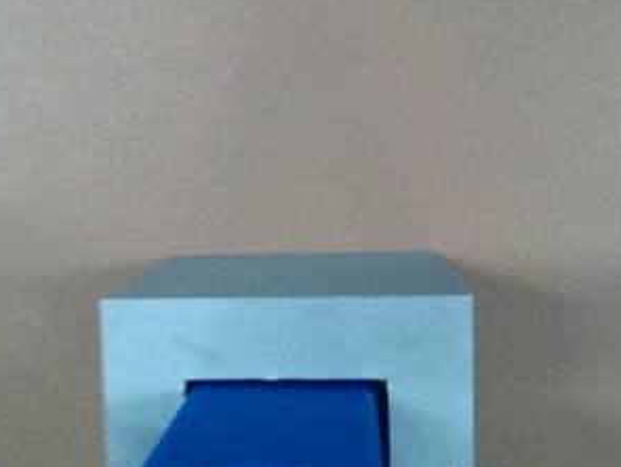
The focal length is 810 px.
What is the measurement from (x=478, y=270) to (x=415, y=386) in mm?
85

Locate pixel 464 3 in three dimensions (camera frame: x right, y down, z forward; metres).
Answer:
(0.050, -0.076, 0.264)

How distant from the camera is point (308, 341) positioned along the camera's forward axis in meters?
0.20

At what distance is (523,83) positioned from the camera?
0.870 ft

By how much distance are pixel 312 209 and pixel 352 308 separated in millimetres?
83

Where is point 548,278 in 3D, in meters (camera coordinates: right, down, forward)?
(0.078, 0.015, 0.271)

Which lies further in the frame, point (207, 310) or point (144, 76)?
point (144, 76)

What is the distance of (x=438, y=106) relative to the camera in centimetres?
26.7

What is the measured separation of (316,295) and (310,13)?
0.366 ft

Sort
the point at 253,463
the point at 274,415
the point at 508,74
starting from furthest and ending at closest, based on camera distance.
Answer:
the point at 508,74, the point at 274,415, the point at 253,463

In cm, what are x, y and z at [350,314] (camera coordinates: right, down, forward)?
(0.9, 1.9, 19.4)

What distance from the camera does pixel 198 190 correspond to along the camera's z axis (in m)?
0.27

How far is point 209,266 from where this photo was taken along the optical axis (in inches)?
9.91

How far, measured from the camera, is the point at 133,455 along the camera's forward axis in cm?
19.9

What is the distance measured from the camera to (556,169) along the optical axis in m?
0.27

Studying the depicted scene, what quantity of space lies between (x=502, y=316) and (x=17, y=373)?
16.7 cm

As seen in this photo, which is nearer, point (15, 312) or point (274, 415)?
point (274, 415)

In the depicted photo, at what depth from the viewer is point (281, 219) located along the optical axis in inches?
10.75

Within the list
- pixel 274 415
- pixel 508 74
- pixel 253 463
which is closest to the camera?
pixel 253 463

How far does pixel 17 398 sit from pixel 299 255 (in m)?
0.11

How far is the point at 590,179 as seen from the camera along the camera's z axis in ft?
0.88

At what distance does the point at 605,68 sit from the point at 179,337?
16.4cm

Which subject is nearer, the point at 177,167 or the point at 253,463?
the point at 253,463
